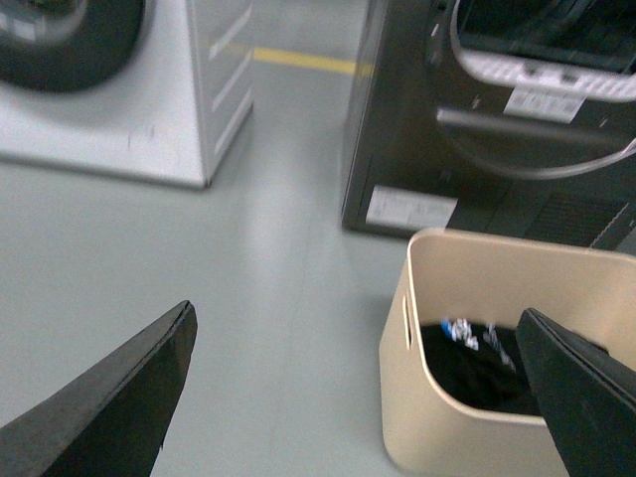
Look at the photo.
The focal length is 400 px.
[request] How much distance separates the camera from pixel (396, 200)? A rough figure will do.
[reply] I'd say 82 cm.
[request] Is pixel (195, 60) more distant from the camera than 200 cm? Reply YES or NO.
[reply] NO
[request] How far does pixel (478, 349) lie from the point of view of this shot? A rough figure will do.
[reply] It's about 62 cm away.
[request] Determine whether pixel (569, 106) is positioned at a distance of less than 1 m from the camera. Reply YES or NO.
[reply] YES
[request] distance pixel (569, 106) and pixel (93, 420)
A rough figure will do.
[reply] Best guess: 84 cm.
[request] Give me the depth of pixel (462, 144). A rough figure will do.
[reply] Looks like 73 cm.
